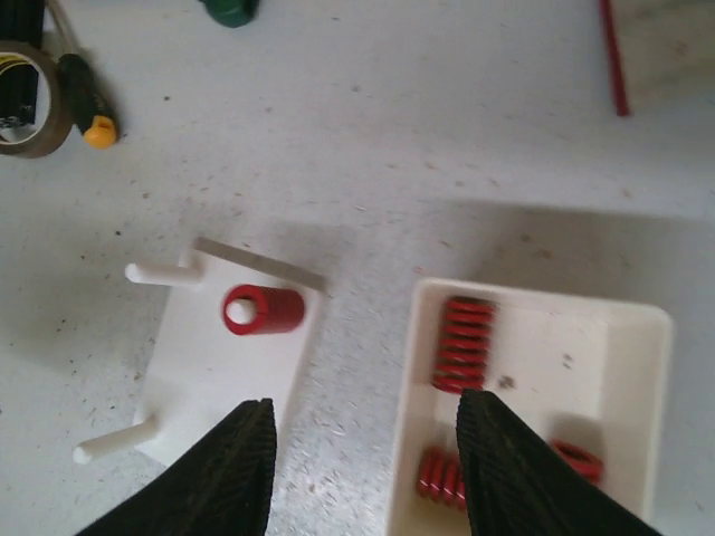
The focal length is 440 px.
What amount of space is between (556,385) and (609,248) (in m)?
0.09

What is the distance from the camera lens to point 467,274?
272 mm

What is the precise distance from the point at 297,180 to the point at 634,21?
225 mm

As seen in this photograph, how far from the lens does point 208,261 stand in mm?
328

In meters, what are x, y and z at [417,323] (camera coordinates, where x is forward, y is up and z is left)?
(0.212, -0.028, -0.031)

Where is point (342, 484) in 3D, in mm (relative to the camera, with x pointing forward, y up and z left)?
(285, -144, 8)

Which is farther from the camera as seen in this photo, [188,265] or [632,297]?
[188,265]

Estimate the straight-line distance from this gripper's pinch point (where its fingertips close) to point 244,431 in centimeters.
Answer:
3.0

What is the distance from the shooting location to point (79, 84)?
1.212ft

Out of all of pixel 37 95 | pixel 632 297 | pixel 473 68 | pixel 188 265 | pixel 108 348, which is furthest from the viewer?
pixel 37 95

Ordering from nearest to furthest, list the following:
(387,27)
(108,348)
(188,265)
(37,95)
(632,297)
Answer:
1. (632,297)
2. (387,27)
3. (188,265)
4. (108,348)
5. (37,95)

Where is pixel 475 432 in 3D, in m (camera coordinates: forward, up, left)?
(0.078, -0.030, -0.022)

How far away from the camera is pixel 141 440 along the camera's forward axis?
1.010 ft

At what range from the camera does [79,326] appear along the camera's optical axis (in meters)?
0.37

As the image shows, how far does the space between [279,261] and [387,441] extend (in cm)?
14.3

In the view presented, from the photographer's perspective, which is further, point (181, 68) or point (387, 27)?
point (181, 68)

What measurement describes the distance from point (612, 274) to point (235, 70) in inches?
12.06

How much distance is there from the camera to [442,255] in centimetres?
27.8

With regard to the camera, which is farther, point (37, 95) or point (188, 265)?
point (37, 95)

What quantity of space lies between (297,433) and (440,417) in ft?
0.33

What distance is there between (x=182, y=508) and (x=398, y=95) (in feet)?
0.95

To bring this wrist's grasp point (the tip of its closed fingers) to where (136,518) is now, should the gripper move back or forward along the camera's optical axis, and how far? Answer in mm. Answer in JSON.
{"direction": "back", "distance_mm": 45}

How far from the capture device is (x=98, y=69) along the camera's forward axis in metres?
0.39

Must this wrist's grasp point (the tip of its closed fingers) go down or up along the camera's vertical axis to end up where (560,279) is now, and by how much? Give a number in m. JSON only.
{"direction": "up", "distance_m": 0.025}

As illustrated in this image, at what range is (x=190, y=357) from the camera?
322mm

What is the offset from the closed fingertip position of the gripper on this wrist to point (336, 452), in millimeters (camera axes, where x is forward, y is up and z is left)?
(193, -91, 13)

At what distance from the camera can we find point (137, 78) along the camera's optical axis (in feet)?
1.23
